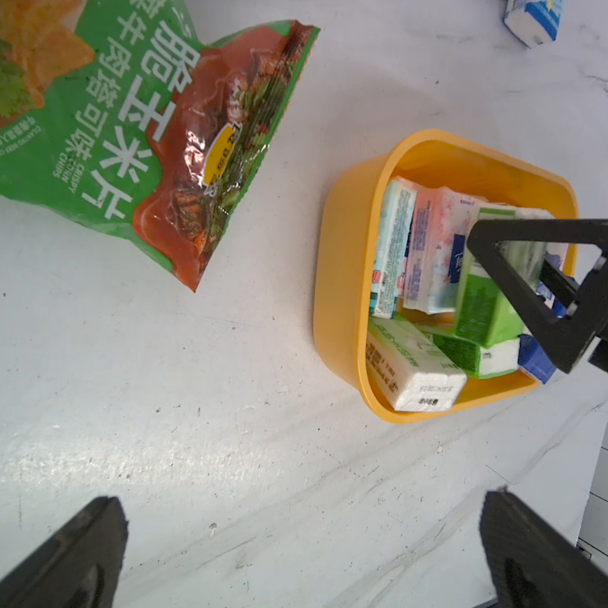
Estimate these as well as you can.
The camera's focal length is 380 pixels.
Question: Suppose the snack bag at <38, 75> gets bumped rightward in the photo. Does that move it toward the centre? Format: JSON
Answer: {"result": "yes"}

Question: Should the camera pan right to bring the snack bag at <38, 75> to the centre of the shot? Format: JSON
Answer: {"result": "no"}

